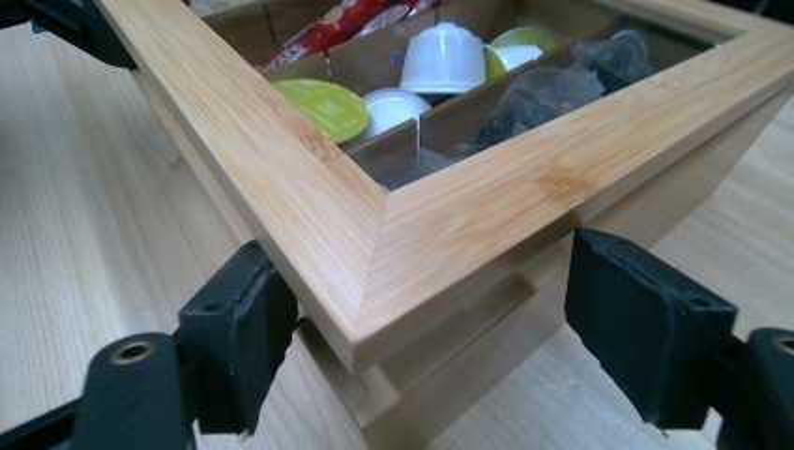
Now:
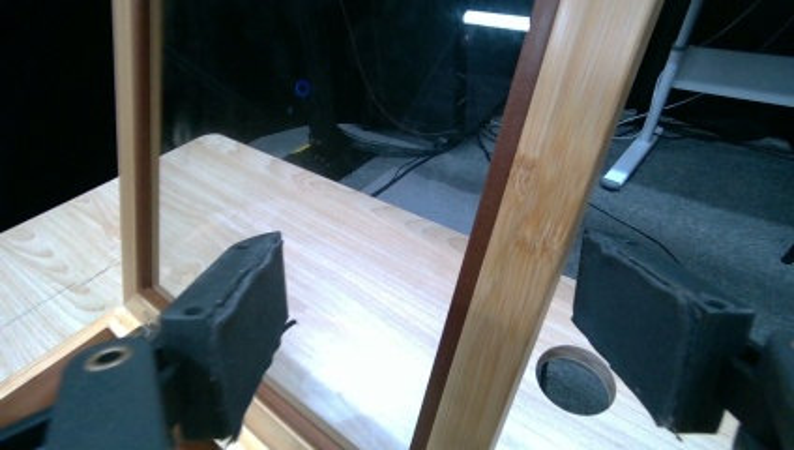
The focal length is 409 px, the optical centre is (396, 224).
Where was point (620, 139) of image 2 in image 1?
out of view
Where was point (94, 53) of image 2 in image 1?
out of view
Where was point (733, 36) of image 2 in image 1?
out of view
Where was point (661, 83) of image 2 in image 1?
out of view
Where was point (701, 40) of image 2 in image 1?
out of view
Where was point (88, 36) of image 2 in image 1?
out of view
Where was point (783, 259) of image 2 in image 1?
out of view
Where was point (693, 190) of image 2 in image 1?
out of view
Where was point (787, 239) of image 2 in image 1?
out of view
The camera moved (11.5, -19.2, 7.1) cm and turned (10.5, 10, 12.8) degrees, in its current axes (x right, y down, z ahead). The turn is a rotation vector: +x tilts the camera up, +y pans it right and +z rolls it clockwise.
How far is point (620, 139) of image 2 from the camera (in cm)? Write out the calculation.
In image 1: out of view, so can't triangulate
Depth by eye ≈ 171.6 cm
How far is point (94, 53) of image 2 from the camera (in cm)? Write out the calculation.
In image 1: out of view, so can't triangulate
Depth by eye ≈ 85.0 cm
